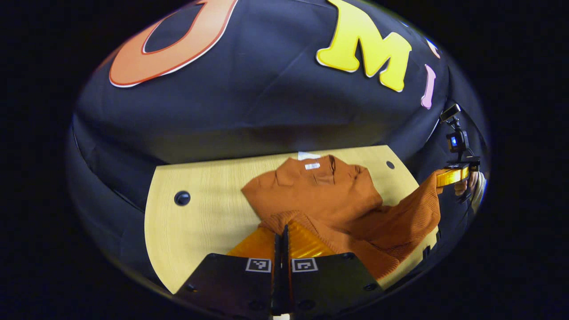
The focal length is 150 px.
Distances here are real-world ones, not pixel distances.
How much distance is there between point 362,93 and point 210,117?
0.36 m

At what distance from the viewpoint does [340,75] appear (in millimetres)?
225

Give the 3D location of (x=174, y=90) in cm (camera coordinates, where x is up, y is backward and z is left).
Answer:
(15.0, -17.1, 20.1)

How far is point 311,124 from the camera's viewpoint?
338 mm

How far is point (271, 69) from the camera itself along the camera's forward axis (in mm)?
197

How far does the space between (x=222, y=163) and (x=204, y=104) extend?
242mm

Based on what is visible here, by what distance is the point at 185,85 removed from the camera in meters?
0.17

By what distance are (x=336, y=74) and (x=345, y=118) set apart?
0.477 ft

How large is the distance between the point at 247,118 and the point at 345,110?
0.24 meters

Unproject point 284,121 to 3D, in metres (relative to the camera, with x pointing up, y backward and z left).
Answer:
(0.105, -0.309, -0.003)

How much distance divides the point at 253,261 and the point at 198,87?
284 millimetres

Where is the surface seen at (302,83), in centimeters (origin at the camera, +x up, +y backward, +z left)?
(17.1, -23.1, -3.6)

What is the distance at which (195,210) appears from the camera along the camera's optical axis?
0.988 feet

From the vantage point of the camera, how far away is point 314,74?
219 mm

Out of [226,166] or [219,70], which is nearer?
[219,70]

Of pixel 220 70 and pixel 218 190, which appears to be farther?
pixel 218 190

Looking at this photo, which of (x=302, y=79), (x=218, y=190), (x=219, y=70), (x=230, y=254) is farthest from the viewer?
(x=218, y=190)

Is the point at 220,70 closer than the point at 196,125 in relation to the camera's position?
Yes

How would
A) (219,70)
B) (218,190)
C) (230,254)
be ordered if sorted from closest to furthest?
(230,254), (219,70), (218,190)

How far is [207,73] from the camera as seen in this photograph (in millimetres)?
171

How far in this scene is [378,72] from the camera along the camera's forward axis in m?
0.22

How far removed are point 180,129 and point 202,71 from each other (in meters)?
0.15

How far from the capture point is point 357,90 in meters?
0.26
